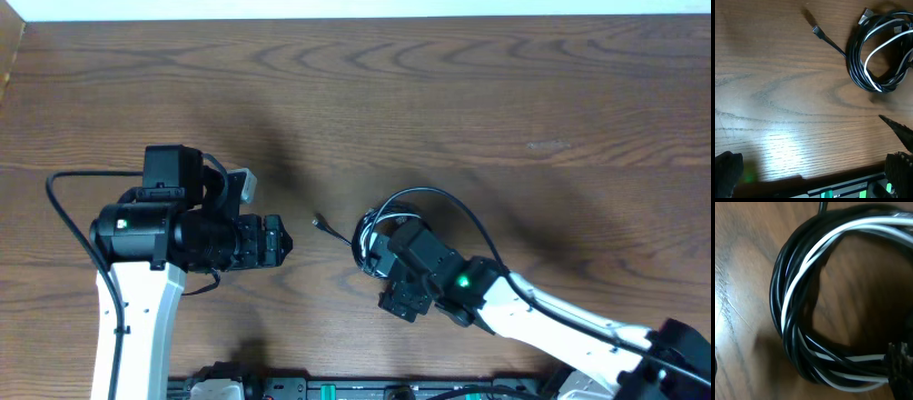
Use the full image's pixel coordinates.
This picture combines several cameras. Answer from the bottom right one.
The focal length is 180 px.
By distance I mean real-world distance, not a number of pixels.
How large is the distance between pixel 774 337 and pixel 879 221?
10.7cm

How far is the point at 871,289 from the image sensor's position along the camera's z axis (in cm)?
14.6

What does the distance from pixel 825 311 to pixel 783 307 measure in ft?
0.137

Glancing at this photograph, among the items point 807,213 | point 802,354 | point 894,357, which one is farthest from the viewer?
point 807,213

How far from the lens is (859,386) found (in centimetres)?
12.7

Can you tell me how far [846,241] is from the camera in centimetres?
14.3

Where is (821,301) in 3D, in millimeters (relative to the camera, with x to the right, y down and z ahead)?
(6, 1, 139)

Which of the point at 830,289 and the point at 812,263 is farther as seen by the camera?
the point at 830,289

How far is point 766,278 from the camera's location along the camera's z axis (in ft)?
0.434

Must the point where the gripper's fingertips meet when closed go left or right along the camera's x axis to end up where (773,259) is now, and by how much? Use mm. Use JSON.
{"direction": "left", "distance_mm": 21}

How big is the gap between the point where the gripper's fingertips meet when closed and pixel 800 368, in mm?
22

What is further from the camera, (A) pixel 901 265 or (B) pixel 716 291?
(A) pixel 901 265

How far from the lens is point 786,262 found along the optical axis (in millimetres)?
115

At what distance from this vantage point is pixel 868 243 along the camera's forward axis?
0.146 metres

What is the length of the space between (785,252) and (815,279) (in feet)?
0.112

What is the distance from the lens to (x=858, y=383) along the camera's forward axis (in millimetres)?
126

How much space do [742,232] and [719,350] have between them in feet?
0.295

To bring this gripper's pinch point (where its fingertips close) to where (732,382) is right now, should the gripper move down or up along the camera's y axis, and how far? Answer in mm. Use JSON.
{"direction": "down", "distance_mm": 26}

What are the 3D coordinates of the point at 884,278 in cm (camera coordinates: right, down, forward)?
(5.6, -1.8, 14.8)

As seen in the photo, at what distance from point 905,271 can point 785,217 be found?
105mm

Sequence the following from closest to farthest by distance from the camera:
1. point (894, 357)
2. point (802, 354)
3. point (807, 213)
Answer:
point (894, 357), point (802, 354), point (807, 213)

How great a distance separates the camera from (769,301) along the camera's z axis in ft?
0.432

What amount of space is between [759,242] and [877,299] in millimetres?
102

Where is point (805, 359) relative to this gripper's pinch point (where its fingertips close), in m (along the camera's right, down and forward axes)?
(0.004, 0.003, 0.020)

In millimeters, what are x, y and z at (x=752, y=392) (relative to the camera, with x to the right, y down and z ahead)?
(-46, 68, 129)

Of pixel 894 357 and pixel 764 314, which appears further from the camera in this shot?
pixel 764 314

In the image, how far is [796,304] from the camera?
0.362 ft
